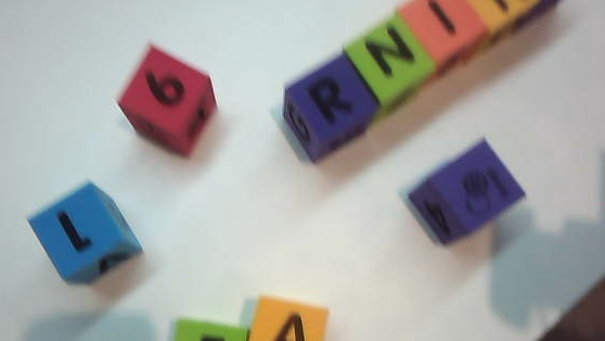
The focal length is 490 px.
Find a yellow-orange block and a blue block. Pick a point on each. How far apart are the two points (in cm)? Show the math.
Yellow-orange block: pixel (287, 332), depth: about 33.5 cm
Blue block: pixel (471, 189), depth: about 35.0 cm
Difference in the image plane: about 16.4 cm
Depth difference = 35.0 - 33.5 = 1.5 cm
Straight-line distance = sqrt(difference in the image plane^2 + depth difference^2) = sqrt(16.4^2 + 1.5^2) = 16.5 cm
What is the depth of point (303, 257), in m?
0.394
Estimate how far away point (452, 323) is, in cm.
38.7
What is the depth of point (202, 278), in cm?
39.2
